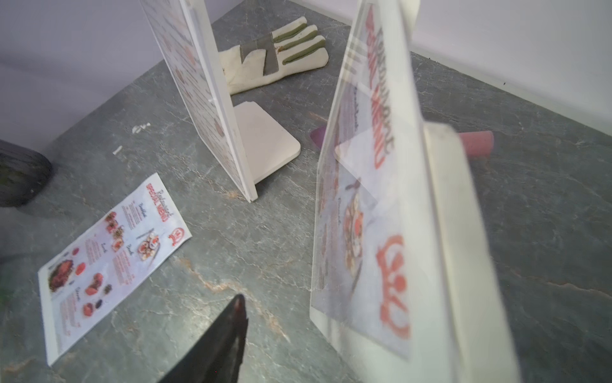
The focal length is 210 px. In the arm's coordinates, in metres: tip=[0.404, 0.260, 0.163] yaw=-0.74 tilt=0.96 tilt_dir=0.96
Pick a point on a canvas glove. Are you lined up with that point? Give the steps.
Canvas glove: at (290, 51)
Spot straight below the gripper: (334, 308)
Offset right in the image: about -0.061 m
Offset up in the image: about 0.396 m
Image right, in the arm's axes = (cos(yaw), sin(yaw)) = (cos(-0.74), sin(-0.74)) = (0.738, -0.674)
Image up, in the arm's axes = (-sin(yaw), cos(yaw)) = (0.674, 0.738)
Move = offset right * image right + offset up * image up = -0.061 * (0.738, -0.674) + 0.396 * (0.674, 0.738) = (0.222, 0.333) m
Goal = tip + move = (0.404, 0.260) + (0.222, 0.333) = (0.626, 0.593) m
Length of the move = sqrt(0.222^2 + 0.333^2) = 0.400 m
Lined up (within 0.02 m)? 0.400 >= 0.02, so no
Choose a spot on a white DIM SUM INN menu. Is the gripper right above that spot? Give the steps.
White DIM SUM INN menu: at (86, 281)
Spot straight below the gripper: (334, 308)
Offset right in the image: about -0.338 m
Offset up in the image: about 0.029 m
Image right, in the arm's axes = (cos(yaw), sin(yaw)) = (cos(-0.74), sin(-0.74)) = (0.738, -0.674)
Image up, in the arm's axes = (-sin(yaw), cos(yaw)) = (0.674, 0.738)
Move = offset right * image right + offset up * image up = -0.338 * (0.738, -0.674) + 0.029 * (0.674, 0.738) = (-0.230, 0.249) m
Goal = tip + move = (0.404, 0.260) + (-0.230, 0.249) = (0.174, 0.509) m
Length of the move = sqrt((-0.230)^2 + 0.249^2) = 0.339 m
Lined up (within 0.02 m)? 0.339 >= 0.02, so no
